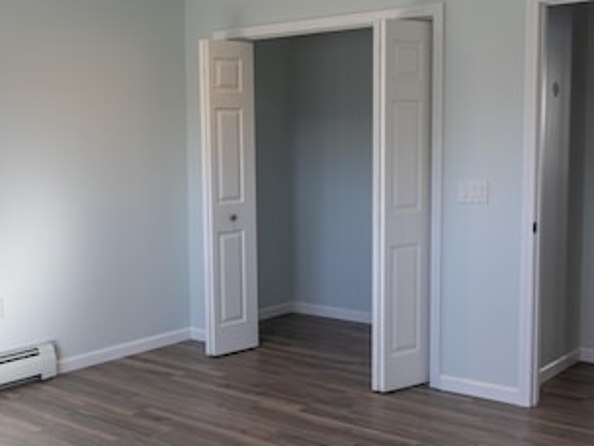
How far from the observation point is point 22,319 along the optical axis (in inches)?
186

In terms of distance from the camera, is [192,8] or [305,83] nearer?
[192,8]

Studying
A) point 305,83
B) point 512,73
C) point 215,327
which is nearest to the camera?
point 512,73

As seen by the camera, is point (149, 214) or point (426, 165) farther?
point (149, 214)

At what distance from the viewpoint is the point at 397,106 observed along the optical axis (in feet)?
14.7

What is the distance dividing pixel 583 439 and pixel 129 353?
2.85 meters

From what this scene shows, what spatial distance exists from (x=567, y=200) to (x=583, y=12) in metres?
1.17

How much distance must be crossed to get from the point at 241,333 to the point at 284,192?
1.60 meters

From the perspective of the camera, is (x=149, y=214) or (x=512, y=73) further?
(x=149, y=214)

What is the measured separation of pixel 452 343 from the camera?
4684mm

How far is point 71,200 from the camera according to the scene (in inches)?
195

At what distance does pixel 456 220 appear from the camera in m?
4.62

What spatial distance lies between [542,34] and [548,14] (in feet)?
1.05

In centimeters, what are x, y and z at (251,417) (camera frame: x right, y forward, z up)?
(-24, 419, -101)

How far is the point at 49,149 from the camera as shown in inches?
189

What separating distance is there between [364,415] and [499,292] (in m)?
1.00

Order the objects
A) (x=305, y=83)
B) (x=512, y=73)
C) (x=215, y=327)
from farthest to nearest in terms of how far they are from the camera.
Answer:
1. (x=305, y=83)
2. (x=215, y=327)
3. (x=512, y=73)

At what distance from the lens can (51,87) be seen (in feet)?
15.7

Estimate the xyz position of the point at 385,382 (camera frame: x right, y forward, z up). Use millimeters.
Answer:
(492, 4613, -894)

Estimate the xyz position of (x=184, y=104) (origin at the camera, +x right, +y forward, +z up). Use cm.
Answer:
(-80, 569, 84)

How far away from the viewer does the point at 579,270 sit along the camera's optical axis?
531 cm

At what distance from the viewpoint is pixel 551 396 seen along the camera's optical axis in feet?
15.1

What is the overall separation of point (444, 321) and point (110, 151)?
234 centimetres
